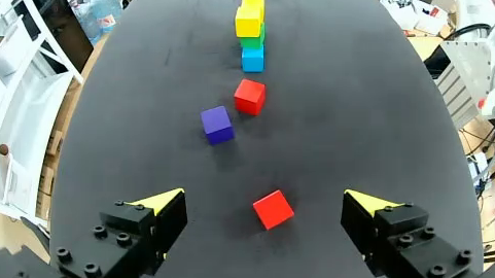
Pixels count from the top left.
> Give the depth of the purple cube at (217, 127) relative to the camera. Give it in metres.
0.240 m
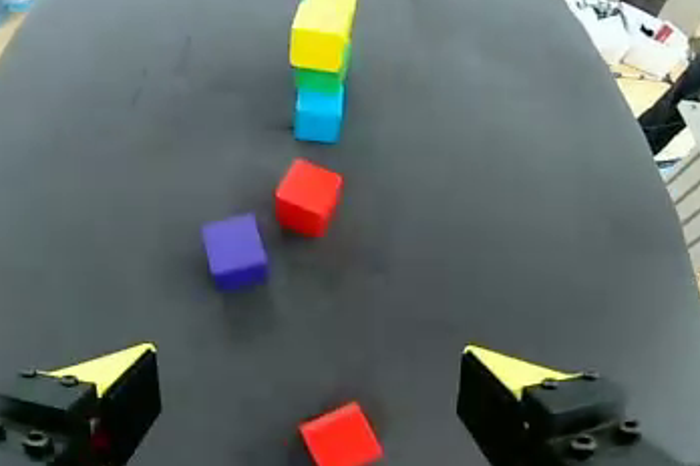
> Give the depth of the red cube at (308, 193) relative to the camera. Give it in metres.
0.245 m
